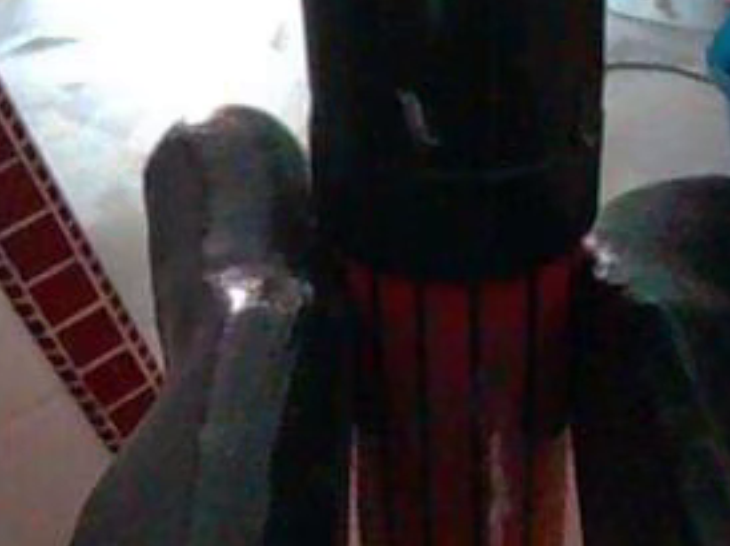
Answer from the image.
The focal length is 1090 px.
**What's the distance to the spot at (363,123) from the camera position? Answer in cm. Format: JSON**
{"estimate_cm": 7.6}

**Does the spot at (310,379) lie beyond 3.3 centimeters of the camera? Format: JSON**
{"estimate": true}

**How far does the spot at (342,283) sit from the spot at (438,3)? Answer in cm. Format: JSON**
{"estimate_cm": 2.6}

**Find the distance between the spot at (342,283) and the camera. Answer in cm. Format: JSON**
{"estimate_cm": 8.6}

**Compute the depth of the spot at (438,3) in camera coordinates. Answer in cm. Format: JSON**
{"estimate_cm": 6.9}

